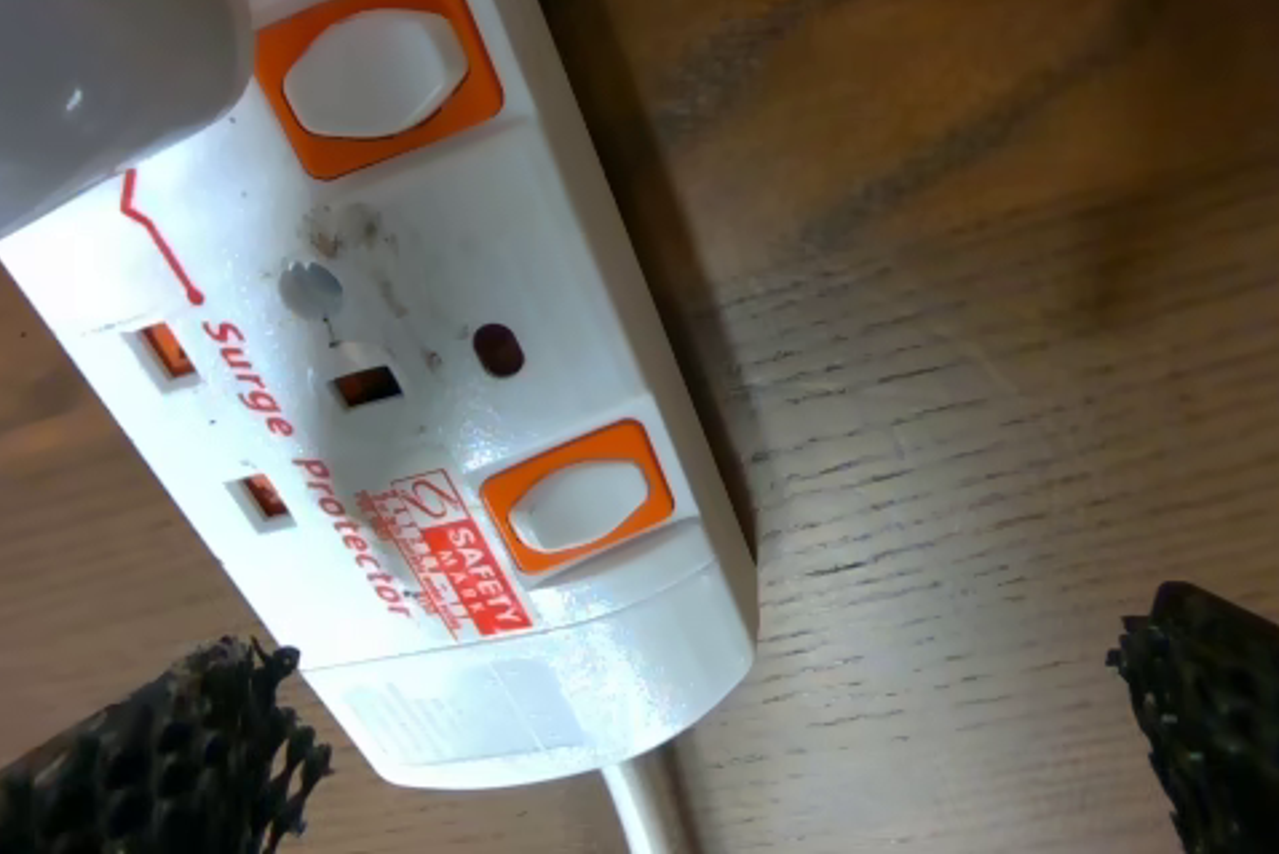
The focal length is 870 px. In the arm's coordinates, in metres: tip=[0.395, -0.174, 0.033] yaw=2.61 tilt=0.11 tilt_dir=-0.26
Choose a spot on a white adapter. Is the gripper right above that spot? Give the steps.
White adapter: pixel (6, 52)
Where the gripper would land: (686, 559)
Error right in the image ≈ -0.042 m
Error up in the image ≈ 0.067 m
Image right, in the arm's axes = (cos(yaw), sin(yaw)) = (cos(2.61), sin(2.61)) = (-0.862, 0.507)
Image up, in the arm's axes = (-sin(yaw), cos(yaw)) = (-0.507, -0.862)
Move = error right * image right + error up * image up = -0.042 * (-0.862, 0.507) + 0.067 * (-0.507, -0.862) = (0.002, -0.079) m
Target = tip + move = (0.395, -0.174) + (0.002, -0.079) = (0.397, -0.253) m
Length of the move = sqrt(0.002^2 + (-0.079)^2) = 0.079 m
Lined up (within 0.02 m)? 0.079 >= 0.02, so no
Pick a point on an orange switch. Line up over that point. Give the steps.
Orange switch: pixel (367, 65)
Where the gripper would land: (686, 559)
Error right in the image ≈ -0.033 m
Error up in the image ≈ 0.062 m
Image right, in the arm's axes = (cos(yaw), sin(yaw)) = (cos(2.61), sin(2.61)) = (-0.862, 0.507)
Image up, in the arm's axes = (-sin(yaw), cos(yaw)) = (-0.507, -0.862)
Move = error right * image right + error up * image up = -0.033 * (-0.862, 0.507) + 0.062 * (-0.507, -0.862) = (-0.003, -0.070) m
Target = tip + move = (0.395, -0.174) + (-0.003, -0.070) = (0.392, -0.244) m
Length of the move = sqrt((-0.003)^2 + (-0.070)^2) = 0.070 m
Already lined up (within 0.02 m)? 0.070 >= 0.02, so no
